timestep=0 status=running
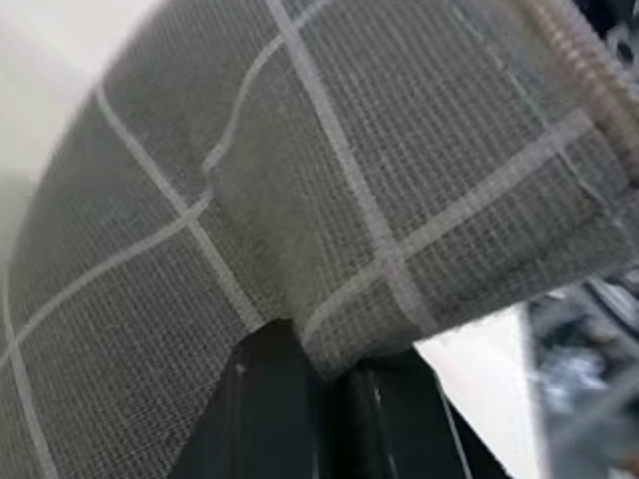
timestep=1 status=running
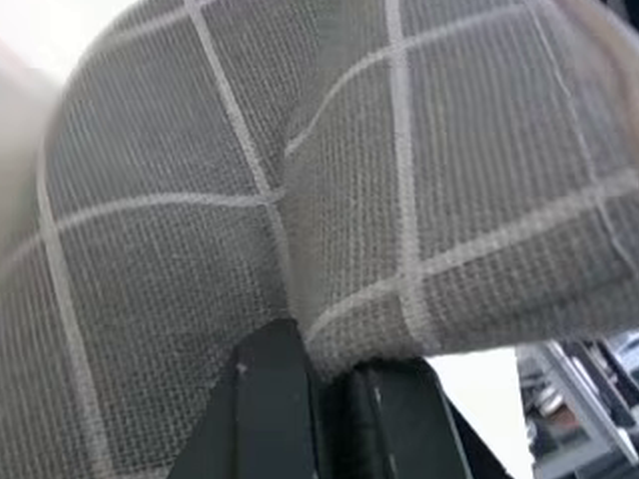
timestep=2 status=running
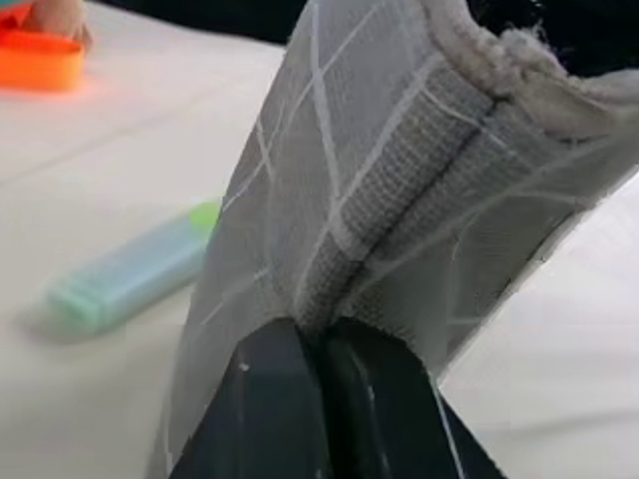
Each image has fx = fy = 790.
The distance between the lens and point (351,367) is 7.3cm.
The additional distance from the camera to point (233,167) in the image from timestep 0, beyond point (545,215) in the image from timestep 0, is 3.7cm.
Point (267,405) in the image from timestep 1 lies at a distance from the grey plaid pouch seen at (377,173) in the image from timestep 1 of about 3.2cm.
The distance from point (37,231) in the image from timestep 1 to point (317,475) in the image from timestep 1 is 7.0cm.
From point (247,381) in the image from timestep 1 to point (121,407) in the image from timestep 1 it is 3.1cm.
